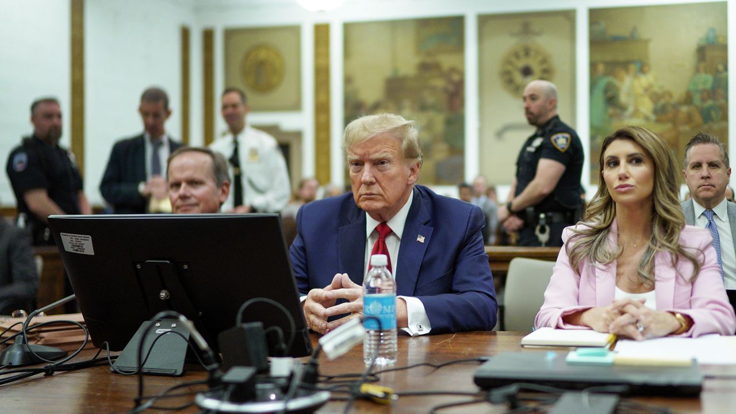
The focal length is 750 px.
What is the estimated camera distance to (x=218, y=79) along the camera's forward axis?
1324 cm

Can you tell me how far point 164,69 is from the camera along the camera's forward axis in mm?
12266

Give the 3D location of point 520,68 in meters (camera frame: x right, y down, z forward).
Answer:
(2.50, -2.27, 12.26)

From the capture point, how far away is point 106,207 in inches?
420

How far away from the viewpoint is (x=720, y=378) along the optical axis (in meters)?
1.40

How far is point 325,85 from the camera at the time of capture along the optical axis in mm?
12969

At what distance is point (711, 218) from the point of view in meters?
2.96

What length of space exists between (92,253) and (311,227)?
0.95 m

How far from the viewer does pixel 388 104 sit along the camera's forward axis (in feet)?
41.9

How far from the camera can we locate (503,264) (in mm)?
4078

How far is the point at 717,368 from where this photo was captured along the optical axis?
1.49 m

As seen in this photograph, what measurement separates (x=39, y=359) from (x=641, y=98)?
1154 centimetres

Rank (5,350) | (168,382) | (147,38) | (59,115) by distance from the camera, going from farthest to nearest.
(147,38) → (59,115) → (5,350) → (168,382)

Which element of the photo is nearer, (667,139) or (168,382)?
(168,382)

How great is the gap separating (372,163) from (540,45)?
10.4 meters

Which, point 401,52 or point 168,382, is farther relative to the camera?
point 401,52

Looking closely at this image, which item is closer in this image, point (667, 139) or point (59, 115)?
point (59, 115)

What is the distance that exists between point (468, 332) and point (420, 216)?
492mm

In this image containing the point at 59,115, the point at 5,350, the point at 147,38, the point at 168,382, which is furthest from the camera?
the point at 147,38

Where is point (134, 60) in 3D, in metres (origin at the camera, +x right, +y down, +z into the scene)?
(-3.58, -2.25, 11.43)

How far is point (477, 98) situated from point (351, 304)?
1084cm

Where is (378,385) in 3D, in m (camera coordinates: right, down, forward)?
(0.02, 0.33, 1.40)

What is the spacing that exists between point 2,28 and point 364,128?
26.3ft
